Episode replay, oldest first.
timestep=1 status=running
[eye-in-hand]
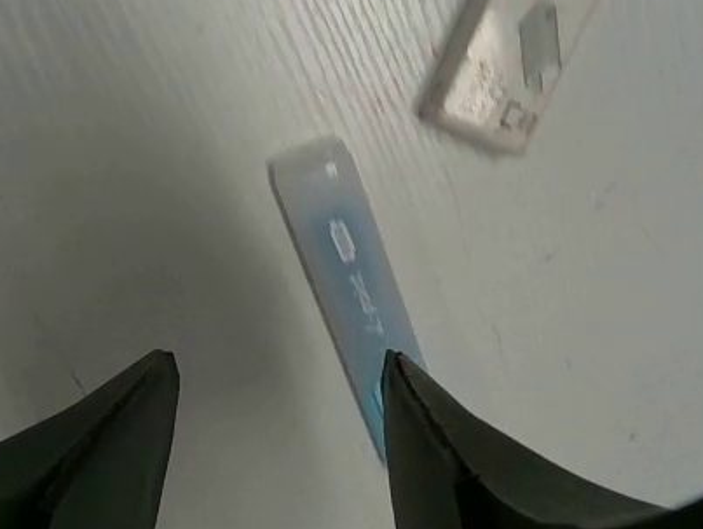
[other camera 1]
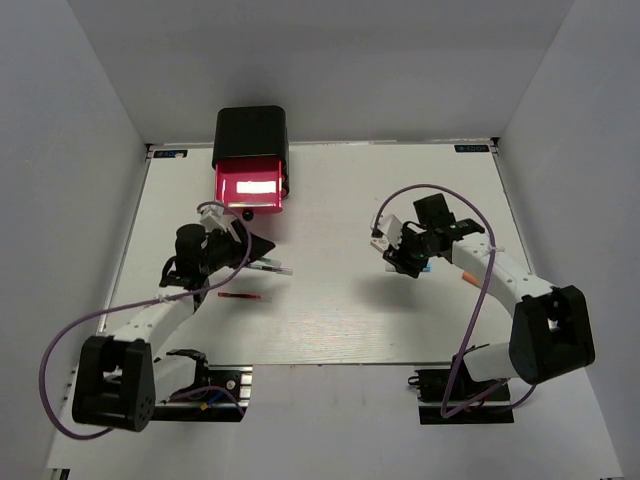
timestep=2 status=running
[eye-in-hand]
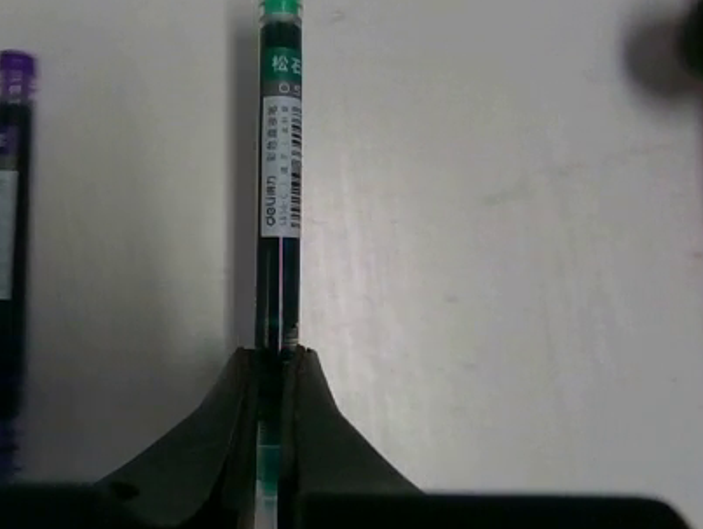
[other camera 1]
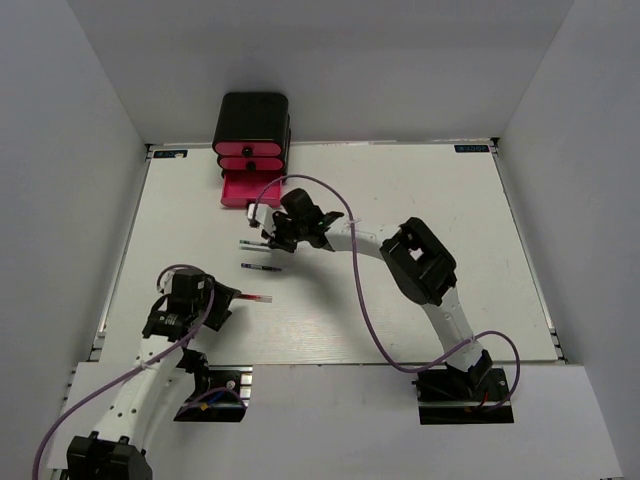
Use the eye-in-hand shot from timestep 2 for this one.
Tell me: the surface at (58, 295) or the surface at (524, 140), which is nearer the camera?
The surface at (58, 295) is nearer the lens.

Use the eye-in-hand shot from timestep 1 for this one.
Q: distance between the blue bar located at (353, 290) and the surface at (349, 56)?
Somewhere around 6.9 cm.

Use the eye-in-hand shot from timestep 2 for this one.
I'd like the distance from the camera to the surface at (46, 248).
I'd estimate 15.9 cm.

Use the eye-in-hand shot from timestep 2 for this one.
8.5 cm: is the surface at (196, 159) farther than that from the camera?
yep

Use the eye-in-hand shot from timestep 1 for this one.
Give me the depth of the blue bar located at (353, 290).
Estimated at 21.4 cm.

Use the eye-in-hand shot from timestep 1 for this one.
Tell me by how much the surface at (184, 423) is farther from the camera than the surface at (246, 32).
My estimate is 3.3 cm.

